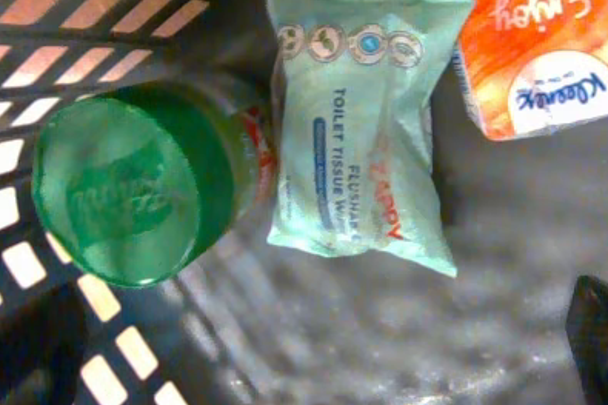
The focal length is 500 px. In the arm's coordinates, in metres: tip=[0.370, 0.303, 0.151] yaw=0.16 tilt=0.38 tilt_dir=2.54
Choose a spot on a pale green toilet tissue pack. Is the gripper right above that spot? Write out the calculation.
Pale green toilet tissue pack: at (368, 30)
Spot straight below the gripper: (406, 163)
Offset right in the picture ≈ -0.013 m
Offset up in the picture ≈ 0.052 m
Picture right, in the arm's axes = (cos(yaw), sin(yaw)) = (cos(0.16), sin(0.16)) = (0.987, 0.159)
Picture up, in the arm's axes = (-sin(yaw), cos(yaw)) = (-0.159, 0.987)
Move = offset right × picture right + offset up × picture up = -0.013 × (0.987, 0.159) + 0.052 × (-0.159, 0.987) = (-0.021, 0.049) m
New position = tip + move = (0.370, 0.303) + (-0.021, 0.049) = (0.349, 0.352) m
Distance to move = √((-0.021)² + 0.049²) = 0.053 m
Lined up (within 0.02 m)? 0.053 ≥ 0.02, so no
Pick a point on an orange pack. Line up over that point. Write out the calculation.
Orange pack: at (547, 70)
Spot straight below the gripper: (406, 163)
Offset right in the picture ≈ 0.050 m
Offset up in the picture ≈ 0.039 m
Picture right, in the arm's axes = (cos(yaw), sin(yaw)) = (cos(0.16), sin(0.16)) = (0.987, 0.159)
Picture up, in the arm's axes = (-sin(yaw), cos(yaw)) = (-0.159, 0.987)
Move = offset right × picture right + offset up × picture up = 0.050 × (0.987, 0.159) + 0.039 × (-0.159, 0.987) = (0.043, 0.046) m
New position = tip + move = (0.370, 0.303) + (0.043, 0.046) = (0.413, 0.349) m
Distance to move = √(0.043² + 0.046²) = 0.063 m
Lined up already (within 0.02 m)? 0.063 ≥ 0.02, so no
